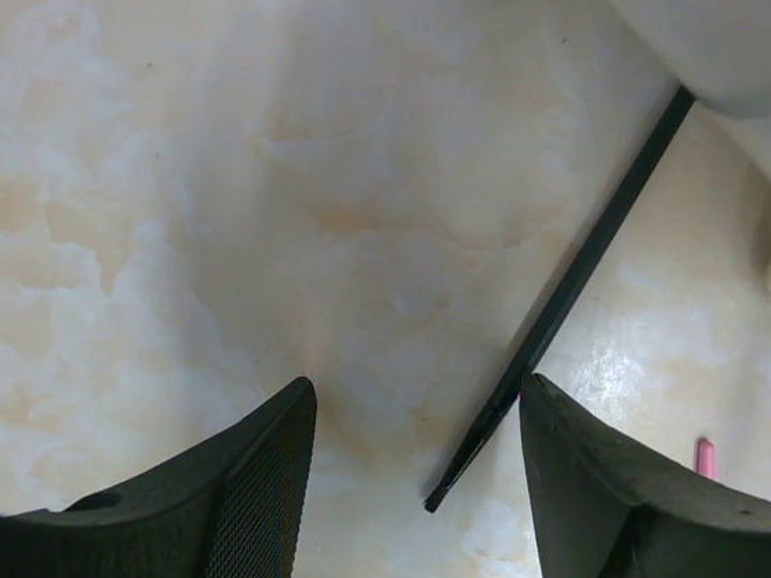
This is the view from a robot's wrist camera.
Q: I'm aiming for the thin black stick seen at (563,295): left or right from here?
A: Right
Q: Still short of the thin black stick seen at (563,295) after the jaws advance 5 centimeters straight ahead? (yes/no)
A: No
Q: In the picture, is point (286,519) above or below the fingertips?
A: Below
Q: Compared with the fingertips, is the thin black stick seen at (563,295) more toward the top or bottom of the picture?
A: Top
